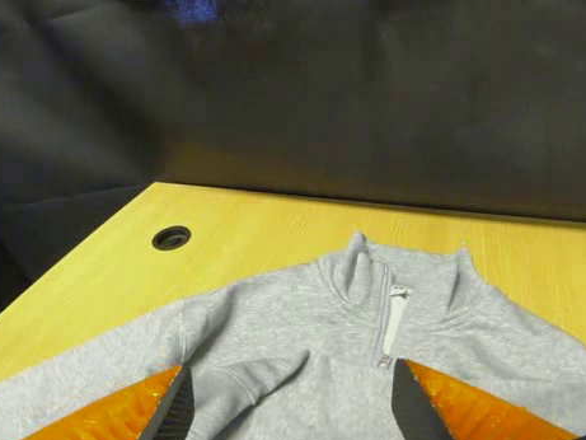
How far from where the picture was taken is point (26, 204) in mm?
688

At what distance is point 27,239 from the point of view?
2.440ft

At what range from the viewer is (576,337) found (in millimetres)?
317

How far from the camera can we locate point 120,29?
47.3 centimetres

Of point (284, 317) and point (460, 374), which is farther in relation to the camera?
point (284, 317)

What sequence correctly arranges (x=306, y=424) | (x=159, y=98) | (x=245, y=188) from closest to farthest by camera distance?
(x=306, y=424), (x=159, y=98), (x=245, y=188)

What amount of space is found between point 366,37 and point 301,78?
0.099 m

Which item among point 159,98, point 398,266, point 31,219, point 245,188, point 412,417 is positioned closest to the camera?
point 412,417

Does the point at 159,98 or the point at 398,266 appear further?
the point at 159,98

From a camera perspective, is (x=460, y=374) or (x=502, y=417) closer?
(x=502, y=417)

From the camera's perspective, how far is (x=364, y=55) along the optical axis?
425mm

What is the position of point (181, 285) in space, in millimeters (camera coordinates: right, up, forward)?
(-131, -88, 465)

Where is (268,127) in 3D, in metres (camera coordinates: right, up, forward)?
(-0.032, 0.139, 0.530)

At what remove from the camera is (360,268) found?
42.5 centimetres

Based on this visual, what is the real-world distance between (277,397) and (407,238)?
0.279 m

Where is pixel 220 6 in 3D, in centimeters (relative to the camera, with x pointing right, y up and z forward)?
(-8.7, 29.0, 42.6)

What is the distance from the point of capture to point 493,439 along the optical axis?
8.6 centimetres

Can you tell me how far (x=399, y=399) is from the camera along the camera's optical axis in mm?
140

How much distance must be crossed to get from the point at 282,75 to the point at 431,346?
14.98 inches

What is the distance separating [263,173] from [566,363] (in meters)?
0.475

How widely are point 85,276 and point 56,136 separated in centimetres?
31.0

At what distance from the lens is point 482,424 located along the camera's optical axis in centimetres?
9.5

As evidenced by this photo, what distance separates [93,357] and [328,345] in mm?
230
